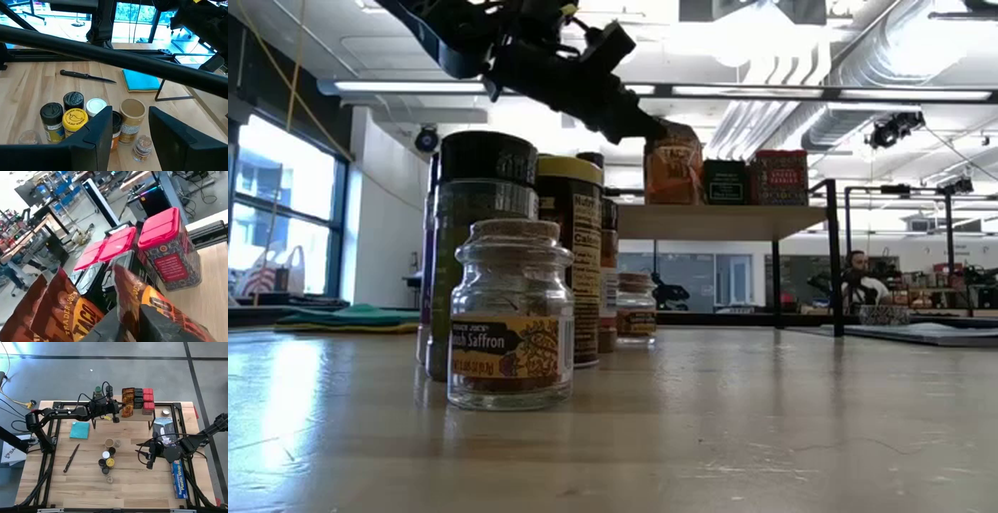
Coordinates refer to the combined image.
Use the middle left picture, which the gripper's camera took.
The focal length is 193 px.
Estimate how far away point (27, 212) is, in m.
3.60
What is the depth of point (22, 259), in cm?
342.6
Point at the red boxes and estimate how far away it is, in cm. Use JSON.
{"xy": [170, 248], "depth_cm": 20.5}
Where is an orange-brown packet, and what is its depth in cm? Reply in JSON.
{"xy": [152, 304], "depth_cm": 9.8}
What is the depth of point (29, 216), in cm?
356.9
